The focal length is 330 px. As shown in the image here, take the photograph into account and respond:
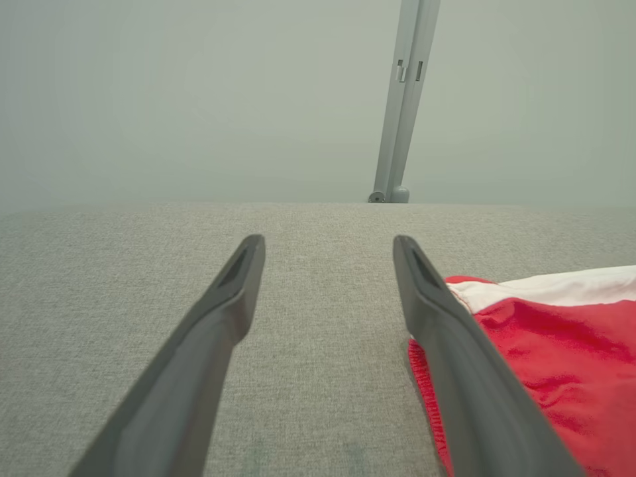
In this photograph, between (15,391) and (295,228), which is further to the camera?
(295,228)

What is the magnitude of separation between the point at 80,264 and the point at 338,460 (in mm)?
250

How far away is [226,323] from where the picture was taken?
0.08m

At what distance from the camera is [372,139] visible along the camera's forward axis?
0.65 metres

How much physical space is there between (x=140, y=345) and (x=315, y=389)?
112mm

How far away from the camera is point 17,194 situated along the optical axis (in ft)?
2.07

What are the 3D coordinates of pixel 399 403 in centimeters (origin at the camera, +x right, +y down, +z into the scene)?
(4.5, 9.1, 18.1)

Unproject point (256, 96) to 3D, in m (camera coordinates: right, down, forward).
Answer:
(-0.110, -0.259, 0.582)

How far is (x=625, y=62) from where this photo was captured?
60.7cm

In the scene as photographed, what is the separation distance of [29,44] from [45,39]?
0.094ft

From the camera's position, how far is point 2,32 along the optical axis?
481mm

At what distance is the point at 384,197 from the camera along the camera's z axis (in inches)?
28.58

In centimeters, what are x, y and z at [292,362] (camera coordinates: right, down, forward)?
(-1.5, 7.5, 19.9)

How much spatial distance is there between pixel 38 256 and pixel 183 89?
39.9 centimetres

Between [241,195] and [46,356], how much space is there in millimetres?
520

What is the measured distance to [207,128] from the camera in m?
0.60

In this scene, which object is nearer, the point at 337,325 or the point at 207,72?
the point at 337,325

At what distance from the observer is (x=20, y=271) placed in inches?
10.20

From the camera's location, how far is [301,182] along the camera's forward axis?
684 millimetres

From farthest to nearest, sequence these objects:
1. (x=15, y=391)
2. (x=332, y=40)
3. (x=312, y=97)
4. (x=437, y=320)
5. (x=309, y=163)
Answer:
(x=309, y=163)
(x=312, y=97)
(x=332, y=40)
(x=15, y=391)
(x=437, y=320)

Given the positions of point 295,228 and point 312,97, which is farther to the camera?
point 312,97

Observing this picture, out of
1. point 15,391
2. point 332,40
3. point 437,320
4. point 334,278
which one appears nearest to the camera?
point 437,320

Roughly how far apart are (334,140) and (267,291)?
466mm
